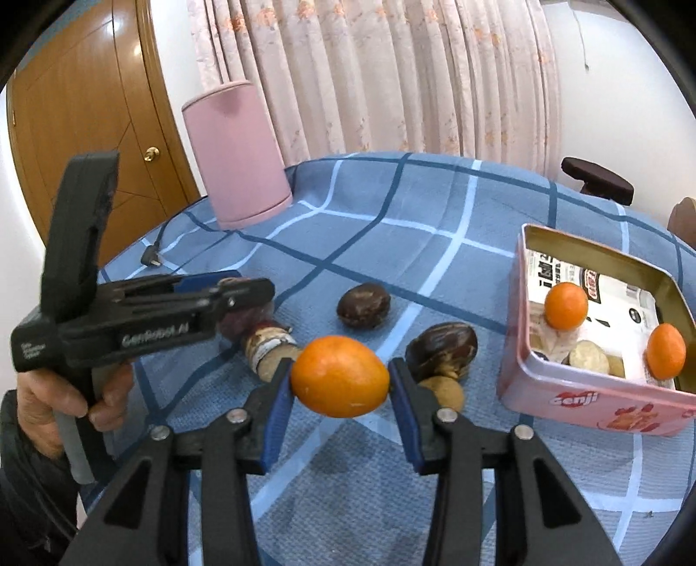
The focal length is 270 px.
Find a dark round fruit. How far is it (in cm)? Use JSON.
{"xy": [364, 306], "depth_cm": 18.0}
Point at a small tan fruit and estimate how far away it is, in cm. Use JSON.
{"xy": [446, 390], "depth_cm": 12.2}
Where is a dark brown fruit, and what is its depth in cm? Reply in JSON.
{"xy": [442, 351], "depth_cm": 12.9}
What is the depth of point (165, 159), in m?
0.79
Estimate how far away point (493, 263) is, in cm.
22.5
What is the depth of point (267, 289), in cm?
17.0
